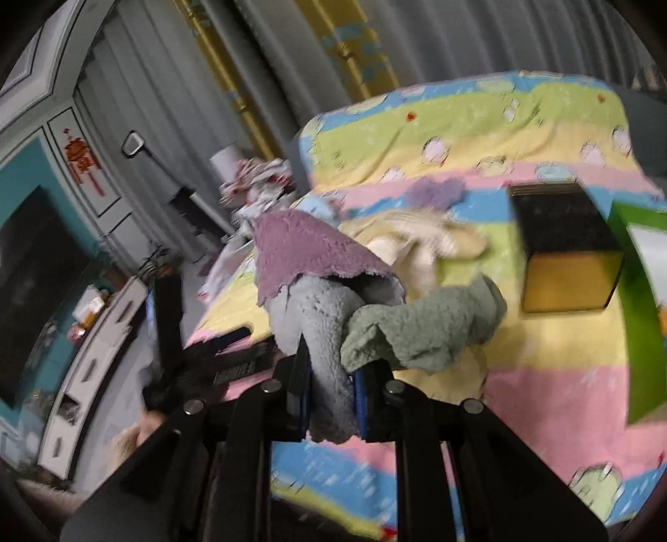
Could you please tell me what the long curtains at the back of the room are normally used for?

They are normally used to cover a window, blocking light and giving privacy.

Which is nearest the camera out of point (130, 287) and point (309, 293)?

Point (309, 293).

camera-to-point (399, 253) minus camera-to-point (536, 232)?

Point (399, 253) is farther by 0.094 m.

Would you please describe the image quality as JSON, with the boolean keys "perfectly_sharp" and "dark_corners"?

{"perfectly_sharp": false, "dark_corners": true}

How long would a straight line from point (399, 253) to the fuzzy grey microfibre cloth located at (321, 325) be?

That's roughly 0.207 m.

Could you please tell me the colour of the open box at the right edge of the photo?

The open box at the right edge is green.

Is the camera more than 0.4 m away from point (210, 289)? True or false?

True.

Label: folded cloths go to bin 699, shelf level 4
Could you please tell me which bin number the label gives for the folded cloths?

The label gives bin 699 for the folded cloths.

